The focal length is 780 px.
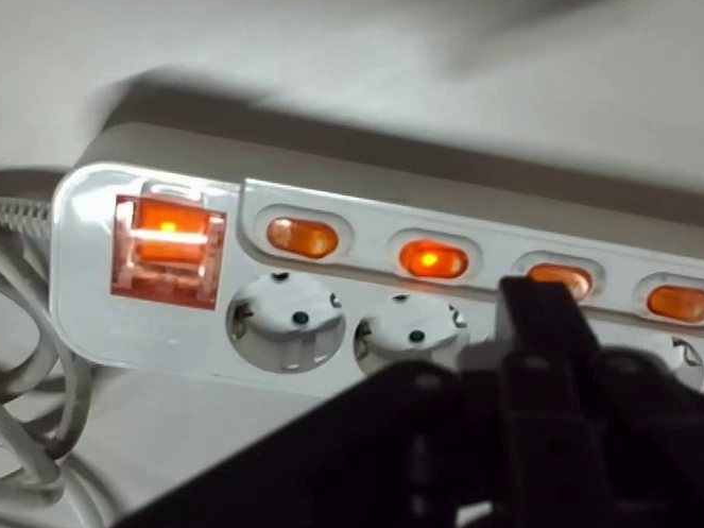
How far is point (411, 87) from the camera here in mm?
255

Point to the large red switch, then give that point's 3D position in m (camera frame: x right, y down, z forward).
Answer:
(167, 235), at (-0.057, -0.009, 0.245)

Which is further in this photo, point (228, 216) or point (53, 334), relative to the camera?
point (53, 334)

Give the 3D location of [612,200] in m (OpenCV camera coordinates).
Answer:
(0.093, -0.023, 0.274)

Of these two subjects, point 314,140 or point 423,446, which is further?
point 314,140

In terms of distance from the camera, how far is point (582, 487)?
0.295 ft

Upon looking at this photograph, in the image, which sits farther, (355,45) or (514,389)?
(355,45)

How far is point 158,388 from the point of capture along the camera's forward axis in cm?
31.5

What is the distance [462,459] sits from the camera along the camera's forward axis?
12.4 centimetres

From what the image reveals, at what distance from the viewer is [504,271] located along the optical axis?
0.822ft

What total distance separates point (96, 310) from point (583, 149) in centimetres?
17.2

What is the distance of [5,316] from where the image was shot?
301mm

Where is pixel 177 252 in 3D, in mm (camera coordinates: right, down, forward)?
(-54, -4, 248)

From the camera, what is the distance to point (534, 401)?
0.378 feet

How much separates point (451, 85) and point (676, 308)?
10.5cm

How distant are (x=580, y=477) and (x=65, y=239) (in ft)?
0.642

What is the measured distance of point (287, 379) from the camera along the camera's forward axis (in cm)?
27.0

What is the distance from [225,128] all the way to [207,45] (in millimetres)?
28
